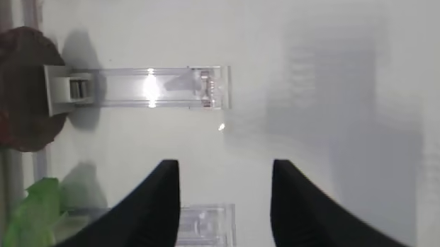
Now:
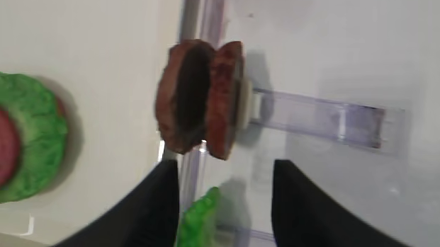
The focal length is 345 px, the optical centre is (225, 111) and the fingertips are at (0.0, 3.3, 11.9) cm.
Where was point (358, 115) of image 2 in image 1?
[188, 78]
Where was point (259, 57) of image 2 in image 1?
[84, 36]
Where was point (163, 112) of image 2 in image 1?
out of view
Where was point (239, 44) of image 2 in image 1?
[27, 29]
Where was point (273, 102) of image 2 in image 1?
[104, 80]
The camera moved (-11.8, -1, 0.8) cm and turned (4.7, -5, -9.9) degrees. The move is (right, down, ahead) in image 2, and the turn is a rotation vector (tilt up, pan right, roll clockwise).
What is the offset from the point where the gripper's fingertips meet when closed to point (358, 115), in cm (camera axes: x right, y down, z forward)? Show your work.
In image 1: (188, 78)
Lens distortion: small
Without the rotation = (188, 78) rotated by (-4.7, 5, 9.9) degrees = (222, 103)
Shift in x = 222 − 358 = -136 px
Pixels from centre = 222 − 225 = -3 px
Depth = (focal length × move right − pixels from centre × move ahead) ÷ shift = (345 × (-11.8) − (-3) × 0.8) ÷ (-136) = (-4071 − (-2.4)) ÷ (-136) = -4068.6 ÷ (-136) = 29.9 cm
Right of the camera = (x − centre x) × depth ÷ focal length = (358 − 225) × 29.9 ÷ 345 = 11.5 cm
Down from the camera = (y − centre y) × depth ÷ focal length = (115 − 111) × 29.9 ÷ 345 = 0.3 cm
Offset = (right, down, depth) − fingertips = (11.5, 0.3, 29.9) − (0.0, 3.3, 11.9) = (11.5, -3.0, 18.0) cm
Would closing now pinch that exact spot? no
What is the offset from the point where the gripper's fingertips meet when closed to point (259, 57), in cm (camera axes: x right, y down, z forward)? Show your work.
In image 1: (84, 36)
Lens distortion: small
Without the rotation = (84, 36) rotated by (-4.7, 5, 9.9) degrees = (132, 47)
Shift in x = 132 − 259 = -127 px
Pixels from centre = 132 − 225 = -93 px
Depth = (focal length × move right − pixels from centre × move ahead) ÷ shift = (345 × (-11.8) − (-93) × 0.8) ÷ (-127) = (-4071 − (-74.4)) ÷ (-127) = -3996.6 ÷ (-127) = 31.5 cm
Right of the camera = (x − centre x) × depth ÷ focal length = (259 − 225) × 31.5 ÷ 345 = 3.1 cm
Down from the camera = (y − centre y) × depth ÷ focal length = (57 − 111) × 31.5 ÷ 345 = -4.9 cm
Offset = (right, down, depth) − fingertips = (3.1, -4.9, 31.5) − (0.0, 3.3, 11.9) = (3.1, -8.2, 19.6) cm
Would closing now pinch that exact spot? no
